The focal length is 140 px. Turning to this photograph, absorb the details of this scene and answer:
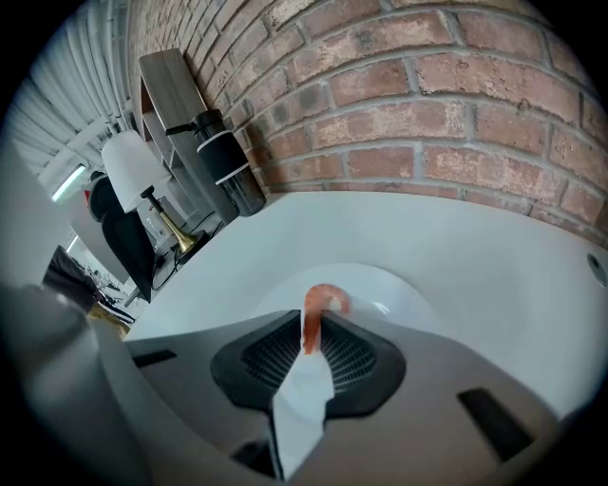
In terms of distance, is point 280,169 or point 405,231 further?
point 280,169

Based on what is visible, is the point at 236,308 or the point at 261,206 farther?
the point at 261,206

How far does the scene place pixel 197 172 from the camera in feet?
1.038

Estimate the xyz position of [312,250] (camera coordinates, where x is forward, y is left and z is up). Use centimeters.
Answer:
(18.8, -0.8, -1.1)

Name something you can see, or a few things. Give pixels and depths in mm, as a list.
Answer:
- shrimp (327, 296): 124 mm
- plate (389, 284): 107 mm

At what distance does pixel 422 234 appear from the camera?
0.466 ft

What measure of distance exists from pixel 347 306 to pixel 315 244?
0.306 feet

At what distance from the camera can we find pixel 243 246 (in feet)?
0.826

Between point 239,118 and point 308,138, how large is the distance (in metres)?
0.208

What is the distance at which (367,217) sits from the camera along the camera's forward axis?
0.638 feet

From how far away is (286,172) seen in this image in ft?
1.065

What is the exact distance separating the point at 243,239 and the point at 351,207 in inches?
8.23

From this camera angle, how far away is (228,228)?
1.113ft

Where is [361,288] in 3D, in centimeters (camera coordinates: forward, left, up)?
(11.7, -4.8, -4.0)

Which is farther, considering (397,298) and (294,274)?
(294,274)

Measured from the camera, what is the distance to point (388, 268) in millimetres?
133

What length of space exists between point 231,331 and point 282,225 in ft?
0.672

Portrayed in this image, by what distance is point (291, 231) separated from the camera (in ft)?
0.772
